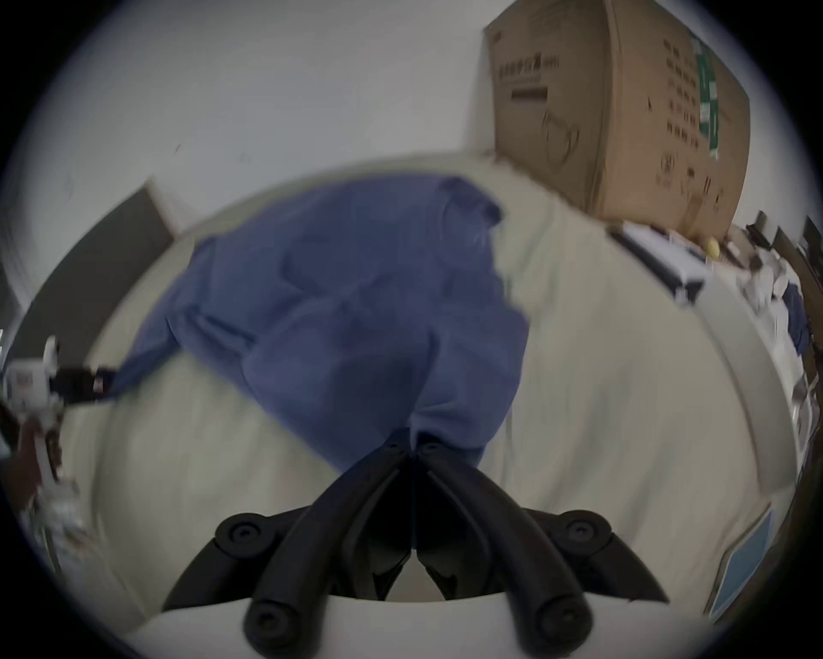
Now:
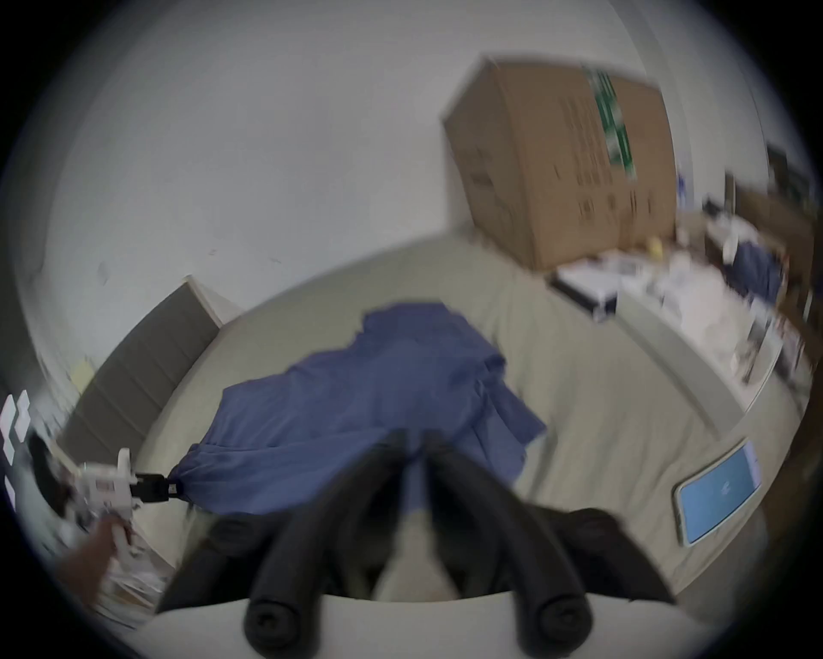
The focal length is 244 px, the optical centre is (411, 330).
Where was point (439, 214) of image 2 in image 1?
[457, 132]
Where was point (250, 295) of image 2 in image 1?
[212, 199]
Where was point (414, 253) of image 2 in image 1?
[419, 164]
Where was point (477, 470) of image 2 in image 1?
on the gripper
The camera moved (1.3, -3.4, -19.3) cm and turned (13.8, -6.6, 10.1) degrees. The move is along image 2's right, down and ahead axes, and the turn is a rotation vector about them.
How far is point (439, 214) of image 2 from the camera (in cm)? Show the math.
Match in image 1: (457, 132)
Lens distortion: too large to triangulate
Depth by eye ≈ 98.0 cm
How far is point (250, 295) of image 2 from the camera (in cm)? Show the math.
Match in image 1: (212, 199)
Lens distortion: too large to triangulate
Depth by eye ≈ 114.1 cm
